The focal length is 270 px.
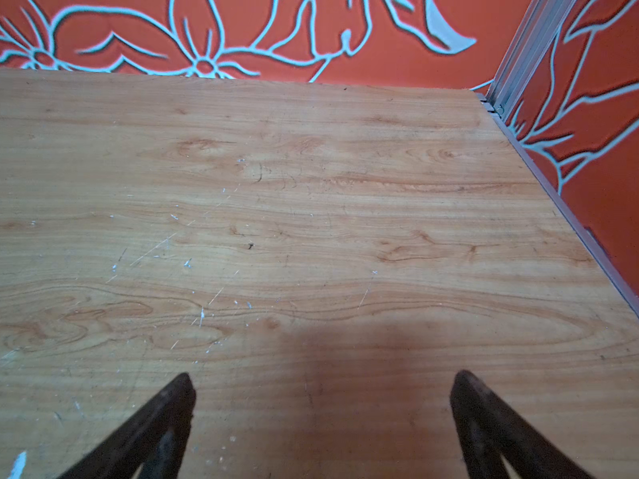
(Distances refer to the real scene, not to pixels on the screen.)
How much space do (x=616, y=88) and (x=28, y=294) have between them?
1.719 feet

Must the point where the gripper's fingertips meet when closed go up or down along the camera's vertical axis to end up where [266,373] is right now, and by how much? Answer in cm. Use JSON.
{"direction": "down", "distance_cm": 2.5}

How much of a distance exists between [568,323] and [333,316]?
0.17 m

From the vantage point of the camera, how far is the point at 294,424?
14.6 cm

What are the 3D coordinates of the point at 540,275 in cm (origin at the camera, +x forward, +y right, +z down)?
(20.8, 17.3, 2.6)

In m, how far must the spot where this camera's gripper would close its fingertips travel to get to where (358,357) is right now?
0.08

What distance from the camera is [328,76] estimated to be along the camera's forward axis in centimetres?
41.8

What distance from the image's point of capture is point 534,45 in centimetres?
34.8

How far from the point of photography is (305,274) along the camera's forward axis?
20.1 centimetres

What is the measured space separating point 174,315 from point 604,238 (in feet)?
1.27

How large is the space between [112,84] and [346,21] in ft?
1.09

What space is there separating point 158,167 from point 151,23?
255mm

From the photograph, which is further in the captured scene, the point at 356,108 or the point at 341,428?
the point at 356,108

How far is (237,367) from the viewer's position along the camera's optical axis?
163 millimetres

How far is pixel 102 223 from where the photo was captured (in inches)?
8.78

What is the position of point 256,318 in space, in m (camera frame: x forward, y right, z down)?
(0.180, -0.042, 0.049)

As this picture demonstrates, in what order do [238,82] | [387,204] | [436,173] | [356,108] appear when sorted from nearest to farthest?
[387,204] < [436,173] < [356,108] < [238,82]

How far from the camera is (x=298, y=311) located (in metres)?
0.18

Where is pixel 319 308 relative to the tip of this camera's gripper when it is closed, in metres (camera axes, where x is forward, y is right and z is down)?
(0.089, -0.002, -0.005)

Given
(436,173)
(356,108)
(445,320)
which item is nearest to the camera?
(445,320)

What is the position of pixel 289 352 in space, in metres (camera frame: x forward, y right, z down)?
(0.168, -0.018, 0.065)

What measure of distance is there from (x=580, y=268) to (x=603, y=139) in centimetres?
14.8

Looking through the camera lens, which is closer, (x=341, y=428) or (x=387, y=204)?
(x=341, y=428)

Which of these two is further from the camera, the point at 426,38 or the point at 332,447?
the point at 426,38

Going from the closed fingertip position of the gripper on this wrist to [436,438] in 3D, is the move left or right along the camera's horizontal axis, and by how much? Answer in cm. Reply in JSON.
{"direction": "right", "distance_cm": 6.0}

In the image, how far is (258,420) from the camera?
0.15 meters

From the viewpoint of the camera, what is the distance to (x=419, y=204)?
0.818 ft
